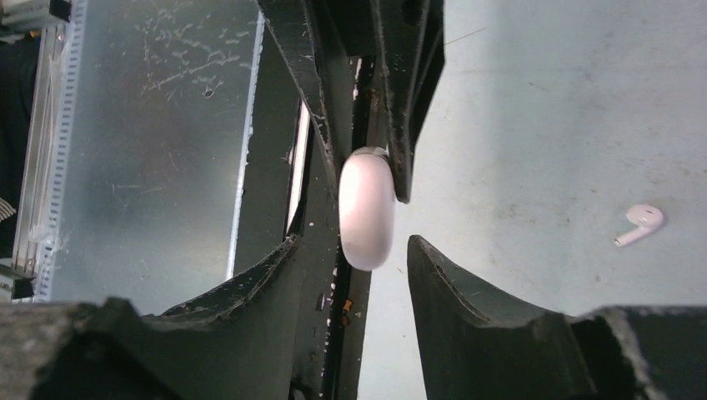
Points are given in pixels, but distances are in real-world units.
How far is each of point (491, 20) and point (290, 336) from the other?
11.20 inches

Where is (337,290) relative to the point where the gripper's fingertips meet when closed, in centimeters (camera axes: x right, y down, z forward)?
(-1.7, 6.4, 18.0)

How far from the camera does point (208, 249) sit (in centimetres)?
39.5

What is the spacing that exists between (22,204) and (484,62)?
0.709 meters

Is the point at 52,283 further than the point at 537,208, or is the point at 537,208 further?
the point at 52,283

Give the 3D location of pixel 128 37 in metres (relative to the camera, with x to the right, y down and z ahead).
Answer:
(-0.310, -0.221, 0.483)

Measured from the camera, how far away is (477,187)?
0.283 metres

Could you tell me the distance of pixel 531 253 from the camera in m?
0.263

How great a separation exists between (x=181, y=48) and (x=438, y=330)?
0.471 metres

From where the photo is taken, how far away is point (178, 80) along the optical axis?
1.422ft

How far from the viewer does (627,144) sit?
0.242 m

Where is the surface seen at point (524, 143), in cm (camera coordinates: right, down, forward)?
(12.7, -4.3, 27.0)

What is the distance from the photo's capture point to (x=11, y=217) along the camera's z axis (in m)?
0.588

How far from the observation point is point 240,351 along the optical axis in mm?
70

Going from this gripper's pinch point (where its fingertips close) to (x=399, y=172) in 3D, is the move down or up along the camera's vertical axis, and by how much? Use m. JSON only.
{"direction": "up", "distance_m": 0.030}

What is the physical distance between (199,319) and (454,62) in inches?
11.36

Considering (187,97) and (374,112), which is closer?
(374,112)

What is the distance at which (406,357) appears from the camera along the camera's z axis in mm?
299

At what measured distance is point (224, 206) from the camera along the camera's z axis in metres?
0.389

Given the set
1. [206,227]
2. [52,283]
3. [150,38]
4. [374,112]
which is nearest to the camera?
[374,112]

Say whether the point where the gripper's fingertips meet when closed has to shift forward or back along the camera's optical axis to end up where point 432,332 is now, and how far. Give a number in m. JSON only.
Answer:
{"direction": "back", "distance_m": 0.051}

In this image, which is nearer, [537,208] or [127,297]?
[537,208]

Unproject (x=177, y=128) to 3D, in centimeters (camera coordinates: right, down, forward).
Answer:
(-21.6, -8.6, 42.9)

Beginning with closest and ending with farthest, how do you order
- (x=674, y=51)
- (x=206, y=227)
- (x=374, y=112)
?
(x=674, y=51) → (x=374, y=112) → (x=206, y=227)

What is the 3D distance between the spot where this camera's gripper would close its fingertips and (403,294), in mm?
170

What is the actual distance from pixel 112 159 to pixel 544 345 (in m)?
0.565

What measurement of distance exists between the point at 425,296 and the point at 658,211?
0.686ft
